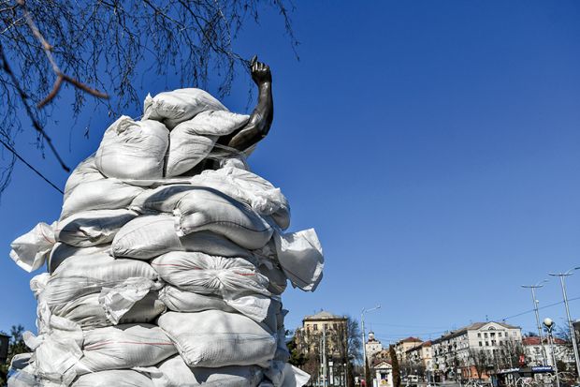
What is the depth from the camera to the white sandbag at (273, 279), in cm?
376.2
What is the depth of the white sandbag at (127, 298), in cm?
293.8
